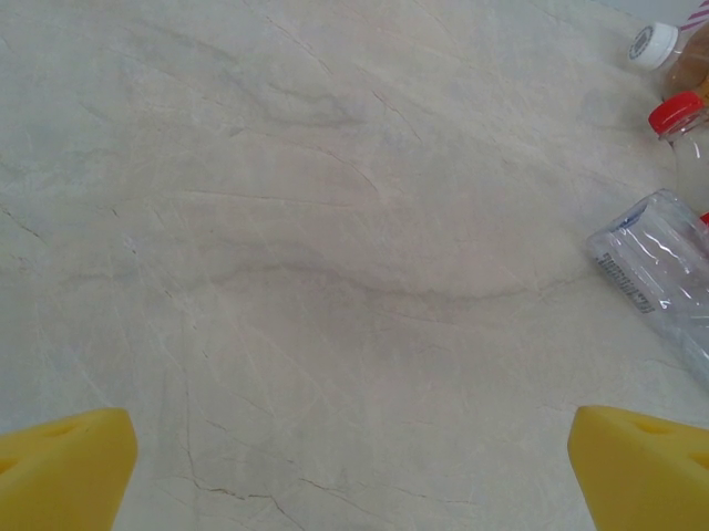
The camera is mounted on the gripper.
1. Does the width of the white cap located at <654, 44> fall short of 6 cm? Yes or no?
Yes.
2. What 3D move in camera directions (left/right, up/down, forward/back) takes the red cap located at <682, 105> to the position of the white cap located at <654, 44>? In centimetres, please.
0.3 cm to the left, then 5.3 cm up, then 2.4 cm forward.
